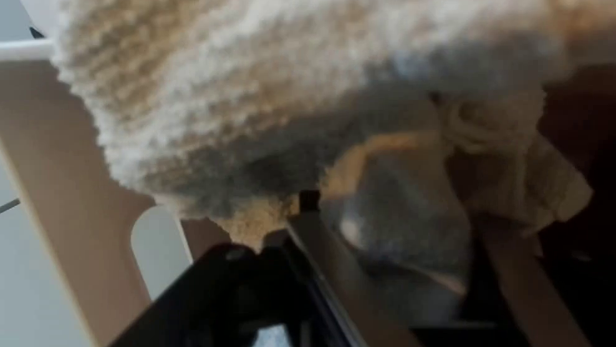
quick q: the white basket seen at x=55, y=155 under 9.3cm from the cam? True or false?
False.
